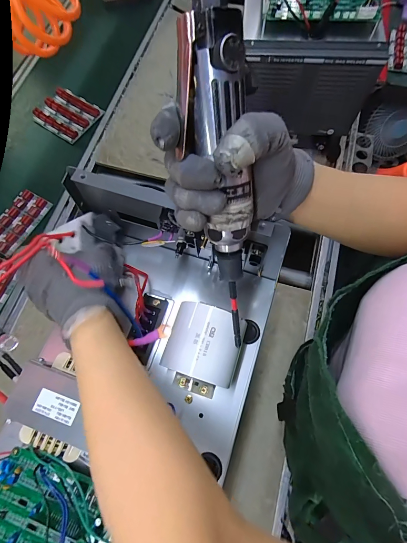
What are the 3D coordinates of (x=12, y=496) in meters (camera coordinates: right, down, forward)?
(-0.198, 0.234, 0.305)

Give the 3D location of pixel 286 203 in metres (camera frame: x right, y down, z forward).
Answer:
(0.072, -0.058, 0.253)

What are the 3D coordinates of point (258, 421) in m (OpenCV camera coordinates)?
(0.107, 0.288, 0.565)

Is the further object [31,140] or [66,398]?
[31,140]

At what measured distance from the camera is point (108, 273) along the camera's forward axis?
11.11 inches

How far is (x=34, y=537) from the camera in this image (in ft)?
0.959

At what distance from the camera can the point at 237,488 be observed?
521mm

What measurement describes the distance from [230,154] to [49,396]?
26.5cm

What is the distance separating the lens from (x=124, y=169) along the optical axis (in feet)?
2.528

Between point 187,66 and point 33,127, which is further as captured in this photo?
point 33,127

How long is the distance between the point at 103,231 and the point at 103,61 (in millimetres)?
1109

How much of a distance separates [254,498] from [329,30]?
844 mm

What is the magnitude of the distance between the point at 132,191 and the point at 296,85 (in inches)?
19.42

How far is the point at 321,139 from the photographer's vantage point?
702mm

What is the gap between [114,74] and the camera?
1.179 m

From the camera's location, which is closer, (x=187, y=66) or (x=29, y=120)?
(x=187, y=66)

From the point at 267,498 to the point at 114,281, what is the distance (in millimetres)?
496

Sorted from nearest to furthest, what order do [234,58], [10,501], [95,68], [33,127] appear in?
1. [234,58]
2. [10,501]
3. [33,127]
4. [95,68]

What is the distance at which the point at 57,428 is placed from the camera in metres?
0.264

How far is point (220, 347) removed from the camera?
0.959 ft

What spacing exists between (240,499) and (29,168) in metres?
0.964

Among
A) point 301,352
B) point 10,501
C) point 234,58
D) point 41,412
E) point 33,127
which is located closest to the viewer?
point 234,58

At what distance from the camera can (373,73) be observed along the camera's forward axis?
0.553m
